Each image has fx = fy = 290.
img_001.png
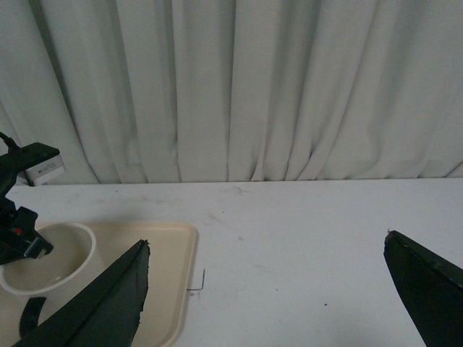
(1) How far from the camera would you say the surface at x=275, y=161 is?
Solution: 0.608 metres
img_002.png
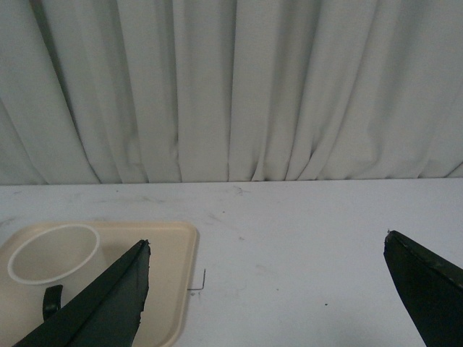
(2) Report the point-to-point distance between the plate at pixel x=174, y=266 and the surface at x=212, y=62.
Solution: 0.335 metres
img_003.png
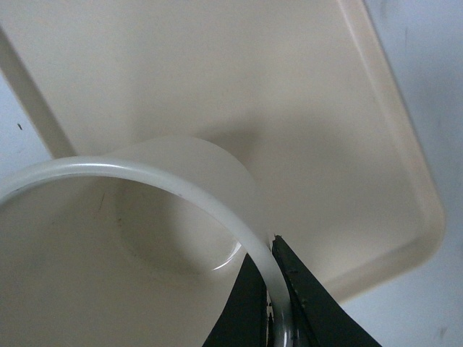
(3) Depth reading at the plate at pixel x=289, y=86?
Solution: 0.197 metres
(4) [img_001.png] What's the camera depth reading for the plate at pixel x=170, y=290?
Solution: 0.396 metres
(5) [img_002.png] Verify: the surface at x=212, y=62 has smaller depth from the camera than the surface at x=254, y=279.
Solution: nope
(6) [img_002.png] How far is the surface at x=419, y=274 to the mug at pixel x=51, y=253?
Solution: 0.424 metres
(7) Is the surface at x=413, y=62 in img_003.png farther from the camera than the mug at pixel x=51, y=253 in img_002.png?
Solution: nope
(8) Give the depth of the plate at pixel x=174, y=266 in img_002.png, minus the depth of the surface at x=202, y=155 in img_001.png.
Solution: -0.156 metres
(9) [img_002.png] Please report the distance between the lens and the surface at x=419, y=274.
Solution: 0.082 metres
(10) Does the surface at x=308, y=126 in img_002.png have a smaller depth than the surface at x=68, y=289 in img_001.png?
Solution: nope
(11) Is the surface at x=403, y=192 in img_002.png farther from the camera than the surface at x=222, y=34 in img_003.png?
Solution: yep
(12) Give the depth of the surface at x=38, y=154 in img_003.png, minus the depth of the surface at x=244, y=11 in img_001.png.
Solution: -0.236 metres
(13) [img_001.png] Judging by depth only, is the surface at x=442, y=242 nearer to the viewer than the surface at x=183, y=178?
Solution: yep
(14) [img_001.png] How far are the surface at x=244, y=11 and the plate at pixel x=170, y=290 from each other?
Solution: 0.419 metres
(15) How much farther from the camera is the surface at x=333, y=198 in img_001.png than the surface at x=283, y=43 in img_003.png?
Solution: 0.397 metres
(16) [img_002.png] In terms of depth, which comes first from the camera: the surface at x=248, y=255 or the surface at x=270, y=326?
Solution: the surface at x=270, y=326
